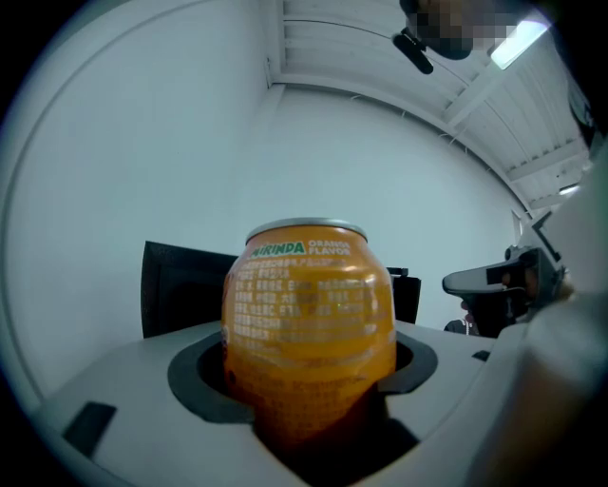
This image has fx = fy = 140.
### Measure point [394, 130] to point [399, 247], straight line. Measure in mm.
~1124 mm

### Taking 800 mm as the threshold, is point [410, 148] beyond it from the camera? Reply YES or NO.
YES

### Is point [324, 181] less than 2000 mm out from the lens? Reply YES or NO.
YES

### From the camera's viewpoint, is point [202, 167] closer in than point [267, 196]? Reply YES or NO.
YES

